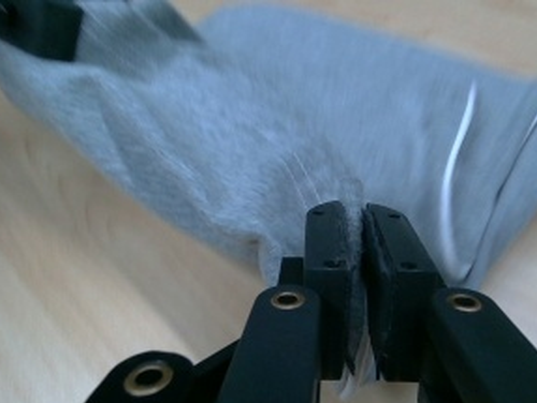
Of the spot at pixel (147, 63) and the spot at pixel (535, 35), the spot at pixel (535, 35) is lower.
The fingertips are 6.3 cm off the table.
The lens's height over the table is 16.0 cm.
